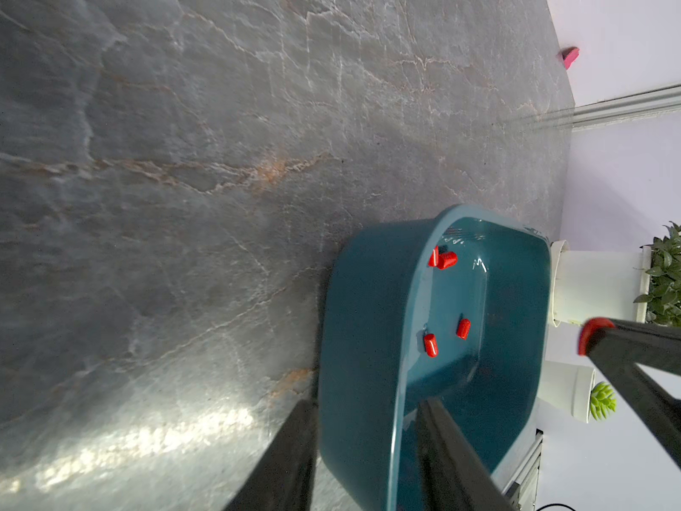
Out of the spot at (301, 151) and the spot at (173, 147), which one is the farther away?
The spot at (301, 151) is further.

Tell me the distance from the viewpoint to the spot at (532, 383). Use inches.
About 9.9 in.

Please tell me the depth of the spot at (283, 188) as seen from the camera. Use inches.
Somewhere near 5.5 in.

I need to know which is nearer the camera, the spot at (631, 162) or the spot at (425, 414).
Looks like the spot at (425, 414).

